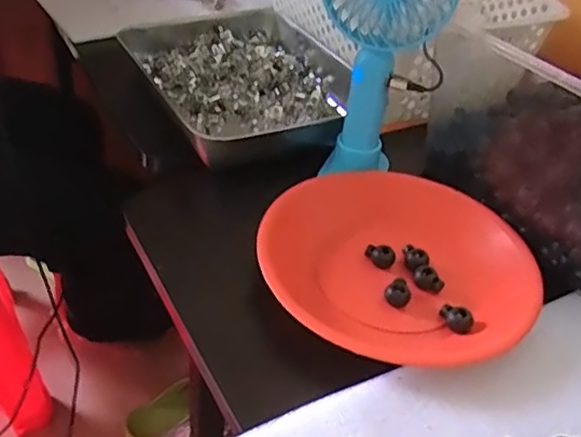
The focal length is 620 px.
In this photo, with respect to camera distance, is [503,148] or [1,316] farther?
[1,316]

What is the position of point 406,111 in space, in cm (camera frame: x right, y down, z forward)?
(11.5, -10.5, 61.9)

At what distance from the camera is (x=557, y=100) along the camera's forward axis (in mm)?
552

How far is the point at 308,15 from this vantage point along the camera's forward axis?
2.271 feet

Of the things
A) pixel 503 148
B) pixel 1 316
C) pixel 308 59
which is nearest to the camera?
pixel 503 148

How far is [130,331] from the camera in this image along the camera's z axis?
121.2 centimetres

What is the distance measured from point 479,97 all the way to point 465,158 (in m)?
0.14

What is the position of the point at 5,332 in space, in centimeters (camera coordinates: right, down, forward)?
(-45.9, 18.4, 96.6)

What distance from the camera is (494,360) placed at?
15.22 inches

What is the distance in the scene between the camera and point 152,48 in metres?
0.68

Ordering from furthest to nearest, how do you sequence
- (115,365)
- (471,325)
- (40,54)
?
(115,365) > (40,54) > (471,325)

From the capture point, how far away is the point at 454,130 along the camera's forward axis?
1.821 ft

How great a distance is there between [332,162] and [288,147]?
52 mm

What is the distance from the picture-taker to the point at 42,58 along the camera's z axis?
1.07m

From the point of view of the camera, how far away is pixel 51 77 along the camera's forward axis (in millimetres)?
1120

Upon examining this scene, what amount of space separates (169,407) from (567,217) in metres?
0.91

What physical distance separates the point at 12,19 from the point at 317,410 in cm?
90.3

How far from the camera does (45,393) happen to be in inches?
44.00

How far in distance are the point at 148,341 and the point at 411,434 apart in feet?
3.07

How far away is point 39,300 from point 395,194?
42.98 inches

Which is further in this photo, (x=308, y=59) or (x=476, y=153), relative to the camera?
(x=308, y=59)

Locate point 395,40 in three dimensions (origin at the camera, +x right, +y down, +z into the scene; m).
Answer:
(0.080, -0.137, 0.482)

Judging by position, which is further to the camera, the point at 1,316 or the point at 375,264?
the point at 1,316
